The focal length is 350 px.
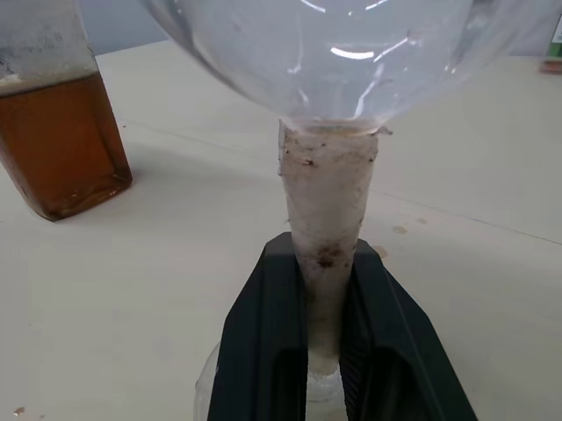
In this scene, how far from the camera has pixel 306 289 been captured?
2.77 inches

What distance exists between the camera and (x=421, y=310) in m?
0.07

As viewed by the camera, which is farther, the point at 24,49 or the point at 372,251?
the point at 24,49

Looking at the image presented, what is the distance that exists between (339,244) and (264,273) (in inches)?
0.72

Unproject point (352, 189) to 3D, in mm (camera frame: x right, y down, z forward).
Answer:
(13, -4, 58)

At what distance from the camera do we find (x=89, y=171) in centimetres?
18.5

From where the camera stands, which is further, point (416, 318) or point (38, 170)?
point (38, 170)

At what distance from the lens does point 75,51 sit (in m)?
0.16

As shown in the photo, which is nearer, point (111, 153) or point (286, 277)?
point (286, 277)

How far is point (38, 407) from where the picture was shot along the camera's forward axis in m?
0.10

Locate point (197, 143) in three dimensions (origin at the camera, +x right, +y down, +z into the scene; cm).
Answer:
(-6.0, -5.0, 25.6)

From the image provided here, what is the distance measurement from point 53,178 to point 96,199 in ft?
0.08

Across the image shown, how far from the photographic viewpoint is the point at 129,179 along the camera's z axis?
208 millimetres

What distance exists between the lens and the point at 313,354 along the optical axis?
7.8cm

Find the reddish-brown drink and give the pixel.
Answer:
(57, 140)

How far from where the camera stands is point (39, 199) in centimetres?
17.4
